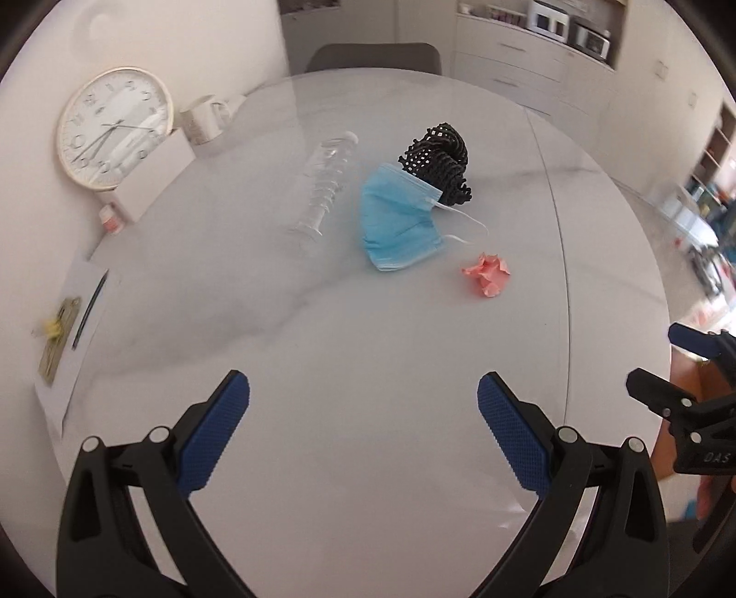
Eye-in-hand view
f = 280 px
Where along the depth axis is the spot at [366, 234], counting from the camera, in centimeters?
29.8 centimetres
What's the depth of the spot at [370, 497] in this frame, in centimeters?
19.7 centimetres
depth of the spot at [206, 218] relative to the spot at [428, 385], how much more
(in centimeters)
12.4 centimetres
I want to know how far the spot at [473, 367] is from the camera. (in centimeters)
24.7 centimetres
Find the real distance, not the image one, between the spot at [473, 367] and the spot at [304, 338]. (in centimeters)
16.4 centimetres
